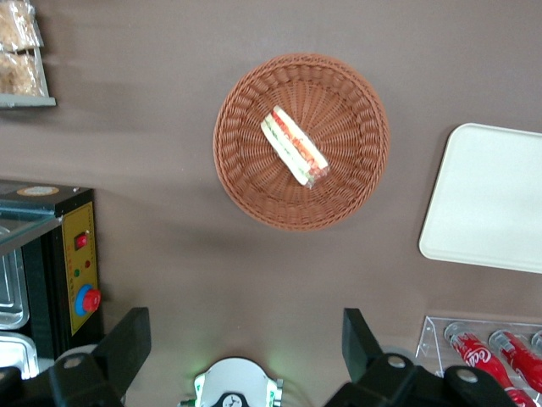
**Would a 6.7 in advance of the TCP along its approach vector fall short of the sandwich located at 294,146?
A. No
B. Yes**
B

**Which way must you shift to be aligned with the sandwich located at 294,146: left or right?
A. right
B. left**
A

